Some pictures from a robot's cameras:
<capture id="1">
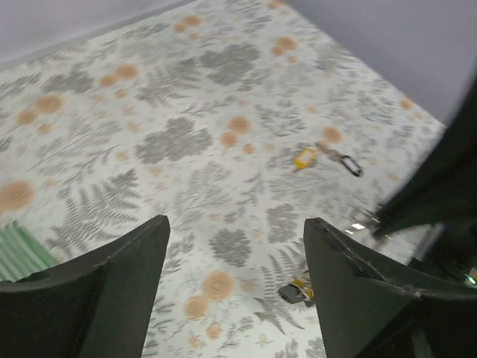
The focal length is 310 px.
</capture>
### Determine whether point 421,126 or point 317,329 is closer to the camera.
Point 317,329

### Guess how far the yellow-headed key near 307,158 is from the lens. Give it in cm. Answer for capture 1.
54.7 cm

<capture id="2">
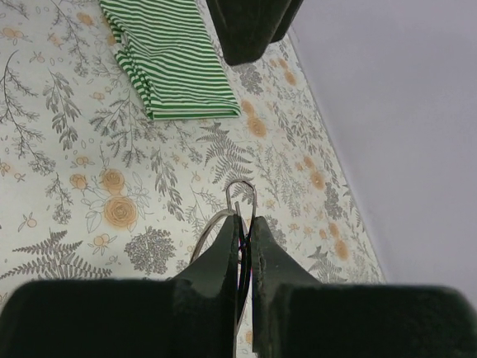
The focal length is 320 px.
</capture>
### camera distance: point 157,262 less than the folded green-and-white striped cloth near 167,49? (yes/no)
Yes

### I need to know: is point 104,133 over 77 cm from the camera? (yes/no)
No

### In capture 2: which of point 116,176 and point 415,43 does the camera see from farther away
Point 415,43

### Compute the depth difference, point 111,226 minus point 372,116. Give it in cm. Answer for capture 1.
-20.6 cm

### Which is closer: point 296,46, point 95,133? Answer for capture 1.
Point 95,133

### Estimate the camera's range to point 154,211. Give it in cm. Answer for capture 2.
41.3 cm

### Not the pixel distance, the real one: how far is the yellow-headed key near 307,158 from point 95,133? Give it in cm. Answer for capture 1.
36.2 cm

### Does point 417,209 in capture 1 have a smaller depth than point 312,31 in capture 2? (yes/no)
Yes

